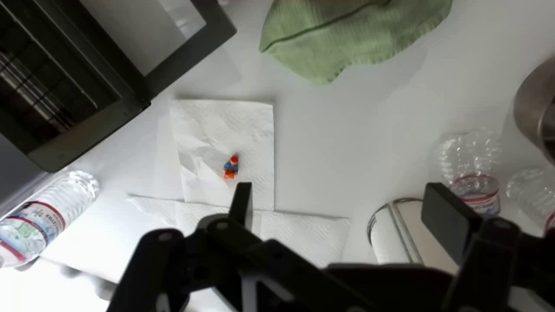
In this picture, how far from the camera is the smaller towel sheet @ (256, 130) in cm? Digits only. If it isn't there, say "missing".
47

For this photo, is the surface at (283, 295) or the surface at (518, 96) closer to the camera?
surface at (283, 295)

